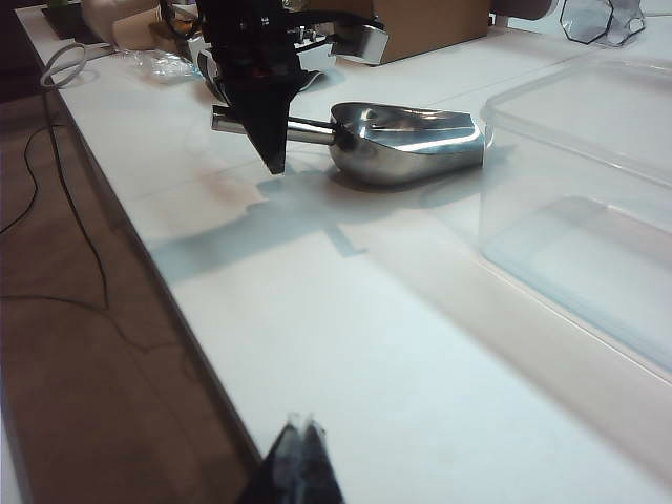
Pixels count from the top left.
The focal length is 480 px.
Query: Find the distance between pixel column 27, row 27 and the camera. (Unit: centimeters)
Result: 107.5 cm
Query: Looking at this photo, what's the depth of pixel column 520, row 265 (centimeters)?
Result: 32.2 cm
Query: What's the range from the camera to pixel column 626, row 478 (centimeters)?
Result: 20.6 cm
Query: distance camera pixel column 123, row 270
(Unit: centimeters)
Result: 155.1 cm
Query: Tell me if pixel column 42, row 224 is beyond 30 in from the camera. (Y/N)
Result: Y
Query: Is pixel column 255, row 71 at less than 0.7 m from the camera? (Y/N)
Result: Y
